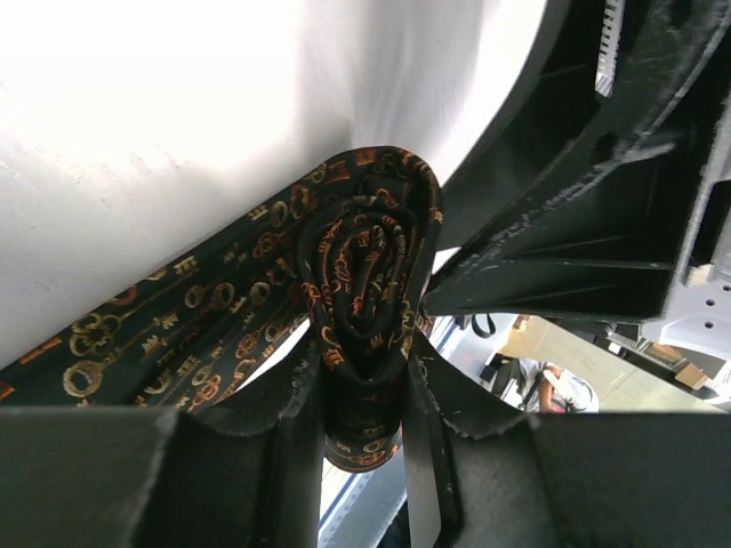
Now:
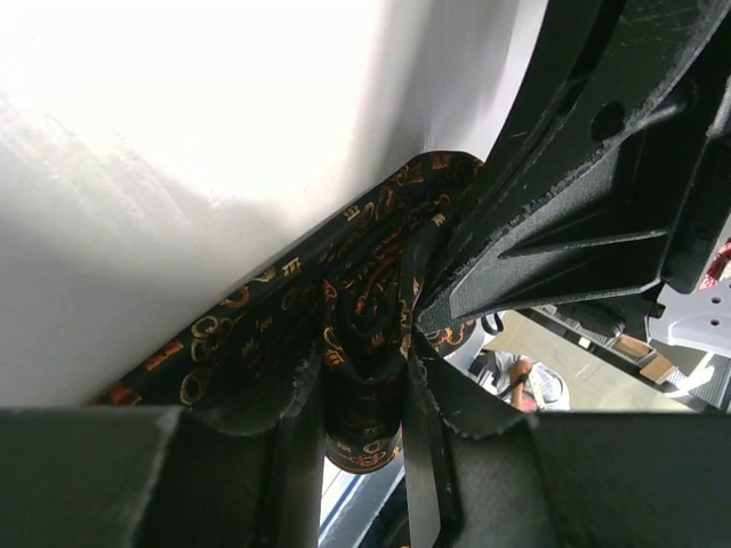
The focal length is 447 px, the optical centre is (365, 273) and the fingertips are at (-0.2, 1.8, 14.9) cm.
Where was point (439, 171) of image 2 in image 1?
[364, 167]
